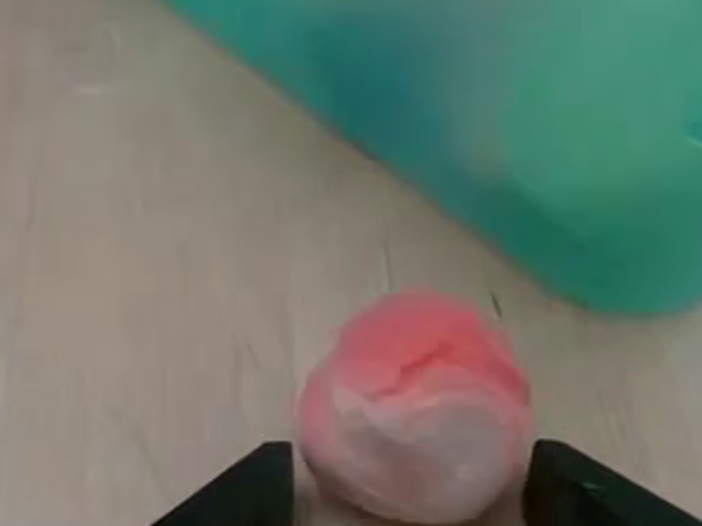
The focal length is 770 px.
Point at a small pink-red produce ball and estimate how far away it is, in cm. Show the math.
Pixel: (415, 423)
Edge pixels: (415, 293), (415, 522)
Apparent size = 522 - 293 = 229 px
Real size ≈ 3.1 cm
Depth = focal length × real size / apparent size = 770 × 3.1 / 229 = 10.4 cm
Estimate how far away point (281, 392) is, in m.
0.121
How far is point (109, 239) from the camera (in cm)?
13.7
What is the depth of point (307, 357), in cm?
12.4
